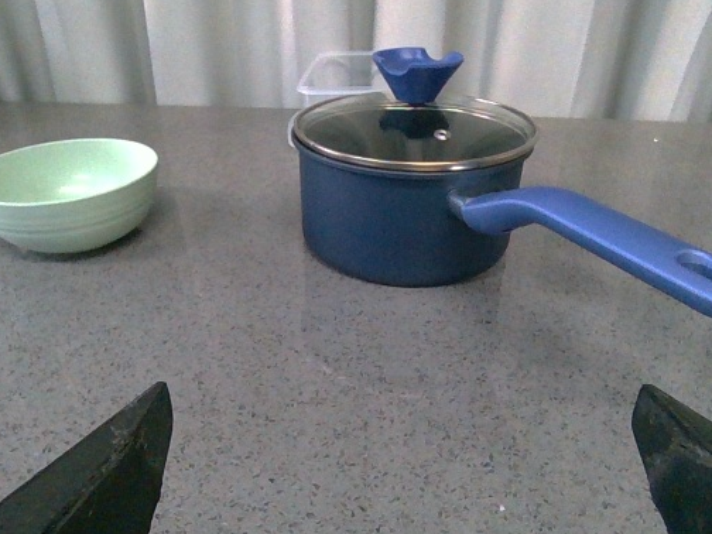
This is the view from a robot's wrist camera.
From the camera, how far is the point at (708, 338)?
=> Somewhere near 342 mm.
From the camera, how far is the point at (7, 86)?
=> Somewhere near 807 mm.
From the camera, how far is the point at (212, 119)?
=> Somewhere near 748 mm.
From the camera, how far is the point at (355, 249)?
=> Somewhere near 381 mm.
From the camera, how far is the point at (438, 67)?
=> Somewhere near 364 mm.
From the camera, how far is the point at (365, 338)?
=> Somewhere near 337 mm.
